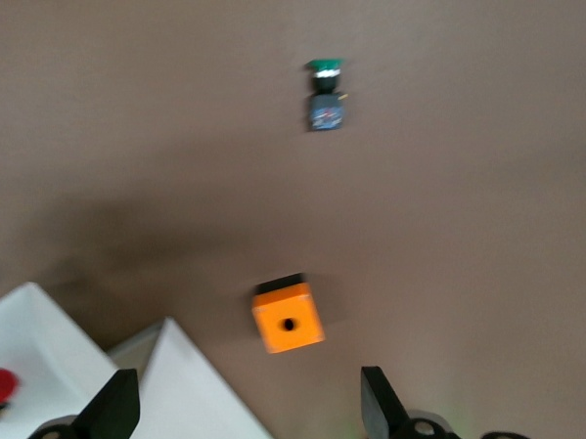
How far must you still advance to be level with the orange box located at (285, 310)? 13 inches
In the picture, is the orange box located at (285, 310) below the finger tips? No
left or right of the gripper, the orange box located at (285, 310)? Right
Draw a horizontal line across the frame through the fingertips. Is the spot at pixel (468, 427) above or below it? Below
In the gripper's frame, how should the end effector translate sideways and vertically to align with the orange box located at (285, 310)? Right by 1 inch; down by 3 inches
